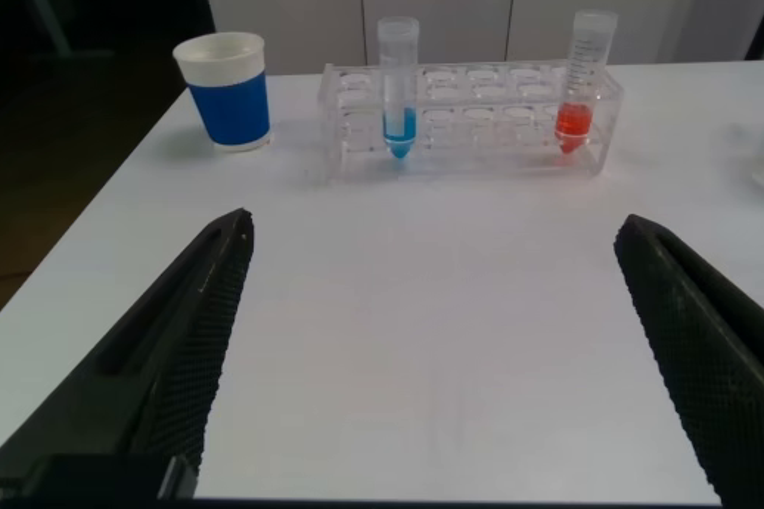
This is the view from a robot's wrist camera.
How long does the blue paper cup measure from end to end? (Unit: centimeters) Answer: 10.8cm
Find the true width of the blue paper cup. (Unit: centimeters) Answer: 6.2cm
